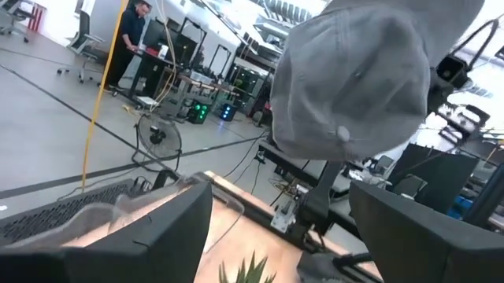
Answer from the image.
the hat at <355, 79> left-right relation to gripper	Right
TCP to the hat at <355, 79> along tool axis	6 inches
